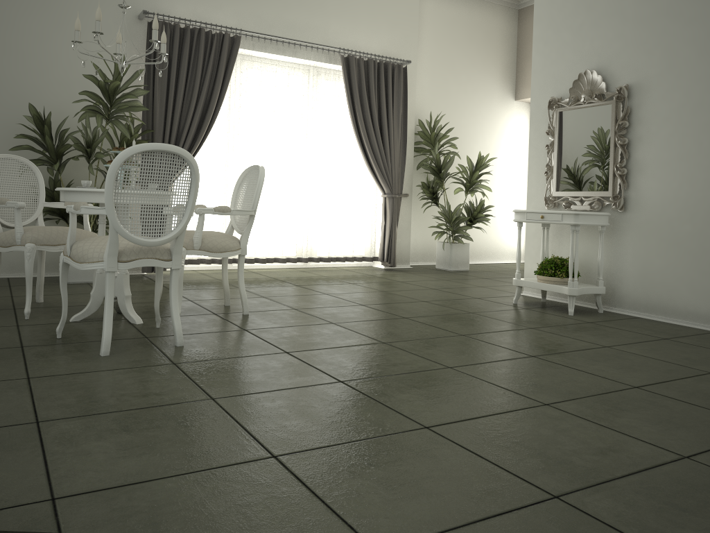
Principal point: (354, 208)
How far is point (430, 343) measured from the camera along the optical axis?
3569 millimetres

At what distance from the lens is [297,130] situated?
7.19 meters

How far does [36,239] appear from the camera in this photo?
386 centimetres

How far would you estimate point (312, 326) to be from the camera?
3.93 metres

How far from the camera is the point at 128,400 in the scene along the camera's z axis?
236 cm

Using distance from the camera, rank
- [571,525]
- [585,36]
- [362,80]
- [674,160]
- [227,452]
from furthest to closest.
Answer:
[362,80], [585,36], [674,160], [227,452], [571,525]

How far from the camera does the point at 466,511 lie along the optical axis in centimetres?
158

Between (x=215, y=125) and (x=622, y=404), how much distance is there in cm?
516

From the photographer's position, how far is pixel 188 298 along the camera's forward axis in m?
4.87

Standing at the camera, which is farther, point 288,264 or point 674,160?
point 288,264

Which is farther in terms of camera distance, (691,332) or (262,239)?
(262,239)

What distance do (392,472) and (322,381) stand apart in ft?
3.10

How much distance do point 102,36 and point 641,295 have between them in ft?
18.0

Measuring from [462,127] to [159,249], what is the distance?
6410 mm

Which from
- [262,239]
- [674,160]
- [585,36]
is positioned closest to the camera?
[674,160]

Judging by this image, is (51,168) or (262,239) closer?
(51,168)

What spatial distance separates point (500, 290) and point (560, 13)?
105 inches

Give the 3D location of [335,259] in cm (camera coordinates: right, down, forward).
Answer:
(-24, 62, 744)

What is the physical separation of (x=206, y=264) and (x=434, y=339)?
155 inches

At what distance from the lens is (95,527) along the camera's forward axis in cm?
144

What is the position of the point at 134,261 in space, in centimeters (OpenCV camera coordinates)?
(-112, 27, 312)

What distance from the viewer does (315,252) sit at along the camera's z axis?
731 cm

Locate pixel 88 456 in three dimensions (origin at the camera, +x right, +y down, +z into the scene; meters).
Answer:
(-0.80, 0.74, 1.84)
